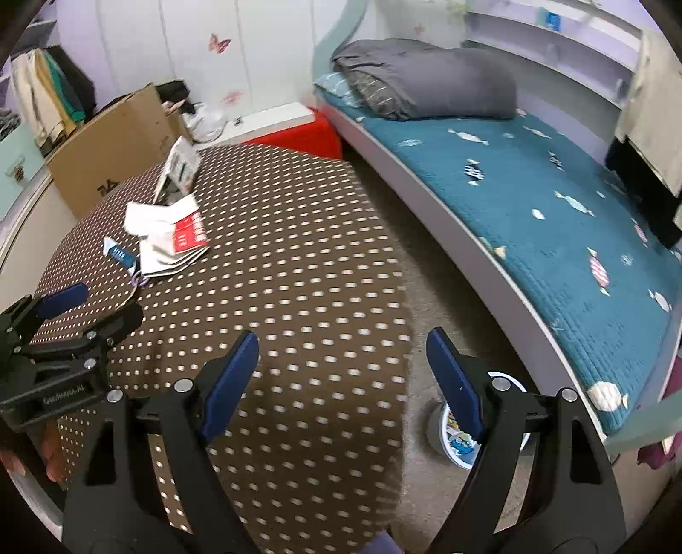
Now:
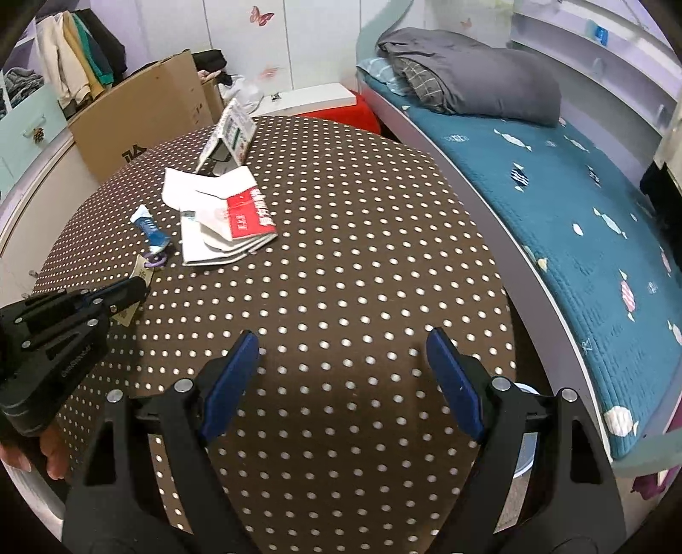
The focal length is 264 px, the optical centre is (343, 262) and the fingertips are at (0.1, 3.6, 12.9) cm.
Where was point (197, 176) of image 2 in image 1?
[154, 206]
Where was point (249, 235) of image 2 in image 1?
[187, 249]
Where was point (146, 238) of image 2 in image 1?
[117, 261]
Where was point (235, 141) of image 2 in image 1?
[181, 175]
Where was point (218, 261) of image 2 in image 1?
[167, 272]
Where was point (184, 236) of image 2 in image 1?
[141, 255]
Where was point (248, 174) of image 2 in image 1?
[192, 201]
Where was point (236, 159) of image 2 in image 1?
[183, 189]
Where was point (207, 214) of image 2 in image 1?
[158, 237]
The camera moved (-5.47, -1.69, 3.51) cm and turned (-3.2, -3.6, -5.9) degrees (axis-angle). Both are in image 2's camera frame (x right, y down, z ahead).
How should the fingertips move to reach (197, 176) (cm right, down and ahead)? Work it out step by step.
In image 1: (154, 206)
Lens distortion: too large to triangulate
Estimated depth ≈ 20.2 cm
Right of the camera ≈ -13.1 cm
Down from the camera ≈ -7.7 cm
Offset = (right, down, depth) - fingertips = (-13.1, -7.7, 20.2) - (0.1, 3.6, 12.9) = (-13.2, -11.3, 7.3) cm
If I closed now, would that point be between the fingertips? no
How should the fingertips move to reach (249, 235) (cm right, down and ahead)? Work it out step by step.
In image 1: (187, 249)
Lens distortion: too large to triangulate
Estimated depth ≈ 16.7 cm
Right of the camera ≈ -6.3 cm
Down from the camera ≈ -1.8 cm
Offset = (right, down, depth) - fingertips = (-6.3, -1.8, 16.7) - (0.1, 3.6, 12.9) = (-6.4, -5.4, 3.8) cm
If I closed now, would that point be between the fingertips? no
